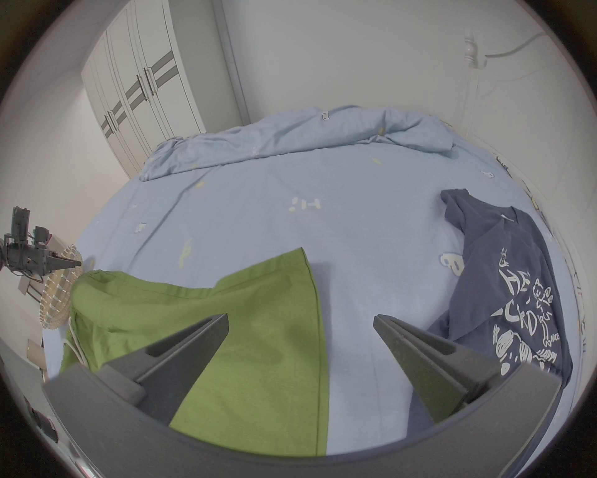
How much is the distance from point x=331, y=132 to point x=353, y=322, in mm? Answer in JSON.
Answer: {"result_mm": 449}
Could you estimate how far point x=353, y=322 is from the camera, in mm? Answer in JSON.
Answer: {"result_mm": 132}
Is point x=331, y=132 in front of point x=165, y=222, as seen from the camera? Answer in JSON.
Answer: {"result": false}
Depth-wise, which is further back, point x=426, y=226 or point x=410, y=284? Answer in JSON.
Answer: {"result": "point x=426, y=226"}
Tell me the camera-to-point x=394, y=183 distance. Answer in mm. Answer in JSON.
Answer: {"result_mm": 259}
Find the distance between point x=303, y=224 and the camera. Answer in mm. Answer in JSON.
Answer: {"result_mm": 219}
